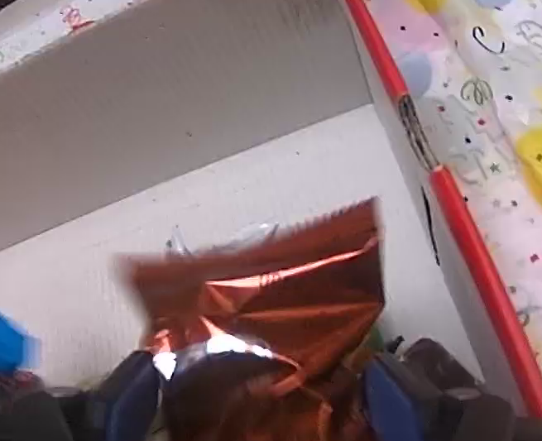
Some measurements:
### Find the distance between pixel (195, 89) and the camera.
284 millimetres

### what depth is pixel (504, 48) at
294 millimetres

### the depth at pixel (275, 105)?
302 millimetres

### what is distance of the crinkled copper-red foil snack bag at (279, 322) to the camera
137 millimetres

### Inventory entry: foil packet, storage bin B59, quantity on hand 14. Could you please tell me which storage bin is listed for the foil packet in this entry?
The entry lists storage bin B59.

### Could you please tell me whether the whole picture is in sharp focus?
No, the picture is rather soft, with noticeable blur in the lower part.

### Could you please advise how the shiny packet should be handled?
Please grip it gently and avoid squeezing hard, so the packet and its contents aren't damaged.

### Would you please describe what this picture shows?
A shiny foil packet is held at the gripper above a white-walled box with a red edge, with a few other items partly visible below and colorful patterned material outside.

